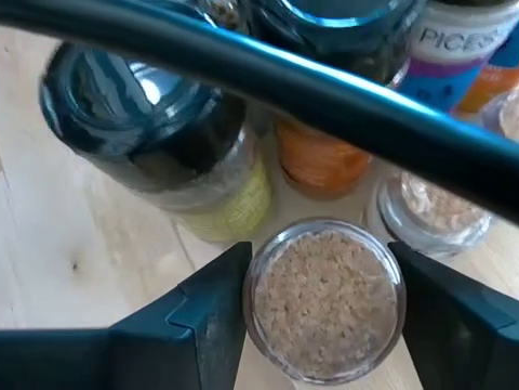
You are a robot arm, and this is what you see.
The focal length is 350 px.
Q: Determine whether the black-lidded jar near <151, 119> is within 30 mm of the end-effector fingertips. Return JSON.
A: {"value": false}
